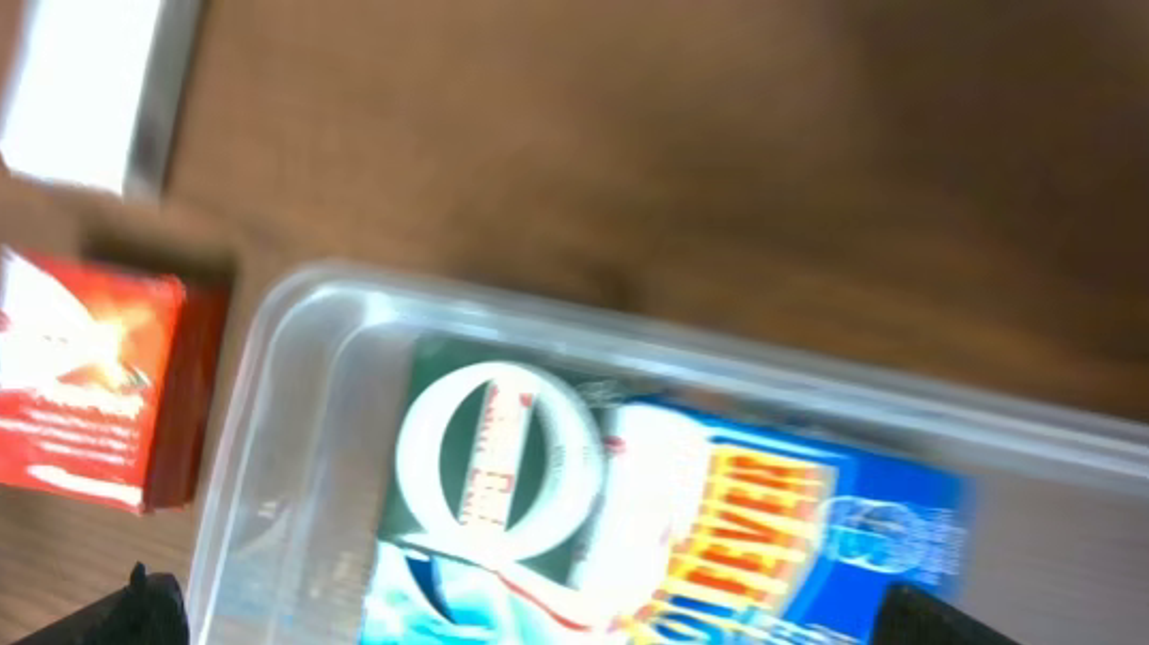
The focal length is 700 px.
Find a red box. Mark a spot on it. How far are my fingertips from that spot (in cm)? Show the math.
Where the fingertips would meet: at (524, 636), depth: about 9.5 cm
Red box: at (107, 332), depth: about 24.7 cm
Forward = object depth - fingertip depth = 24.7 - 9.5 = 15.2 cm
Right of the fingertips: about -14.9 cm
Down from the fingertips: about -5.2 cm
Distance = sqrt(forward^2 + right^2 + down^2) = sqrt(15.2^2 + (-14.9)^2 + (-5.2)^2) = 21.9 cm
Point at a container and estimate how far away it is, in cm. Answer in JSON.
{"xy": [1090, 575], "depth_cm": 23.0}
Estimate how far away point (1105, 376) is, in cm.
23.3
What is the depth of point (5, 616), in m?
0.282
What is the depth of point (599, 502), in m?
0.223
